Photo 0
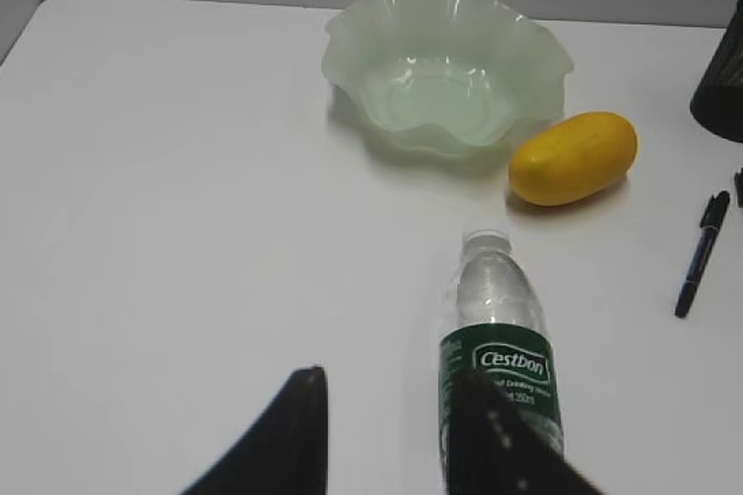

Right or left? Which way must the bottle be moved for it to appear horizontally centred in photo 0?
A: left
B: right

A

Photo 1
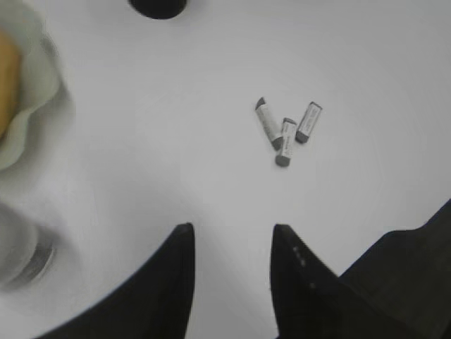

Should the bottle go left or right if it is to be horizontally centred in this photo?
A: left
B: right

B

